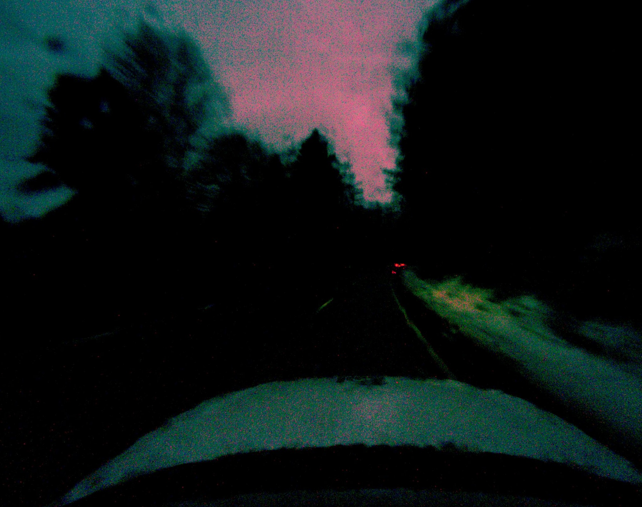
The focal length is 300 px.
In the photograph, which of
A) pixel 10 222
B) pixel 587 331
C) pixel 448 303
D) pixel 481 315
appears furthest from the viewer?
pixel 10 222

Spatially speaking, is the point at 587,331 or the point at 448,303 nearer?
the point at 587,331

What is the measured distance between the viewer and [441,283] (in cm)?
1560

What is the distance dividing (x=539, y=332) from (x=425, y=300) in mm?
5275

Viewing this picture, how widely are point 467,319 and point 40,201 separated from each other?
136 ft

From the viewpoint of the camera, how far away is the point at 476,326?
642 centimetres

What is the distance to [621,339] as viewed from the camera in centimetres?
385

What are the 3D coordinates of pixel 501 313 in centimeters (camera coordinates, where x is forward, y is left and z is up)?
(743, -474, -155)

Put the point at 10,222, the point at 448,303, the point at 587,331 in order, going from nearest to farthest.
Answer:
the point at 587,331, the point at 448,303, the point at 10,222

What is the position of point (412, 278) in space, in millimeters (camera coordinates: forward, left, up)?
(25896, -8143, -2163)

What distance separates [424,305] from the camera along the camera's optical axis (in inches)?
387

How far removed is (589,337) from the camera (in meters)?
4.35

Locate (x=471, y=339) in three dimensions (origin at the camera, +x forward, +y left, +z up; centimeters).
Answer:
(529, -280, -157)

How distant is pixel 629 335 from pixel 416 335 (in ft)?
11.9

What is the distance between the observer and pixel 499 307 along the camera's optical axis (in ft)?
25.7

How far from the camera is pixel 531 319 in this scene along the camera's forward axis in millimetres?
6208

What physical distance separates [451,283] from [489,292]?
500cm

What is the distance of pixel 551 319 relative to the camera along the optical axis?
5.54 meters

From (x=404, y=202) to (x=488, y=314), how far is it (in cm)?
2084

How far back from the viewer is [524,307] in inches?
265

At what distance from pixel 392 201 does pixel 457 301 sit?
97.2 ft

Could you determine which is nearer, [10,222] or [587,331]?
[587,331]

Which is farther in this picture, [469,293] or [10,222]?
[10,222]
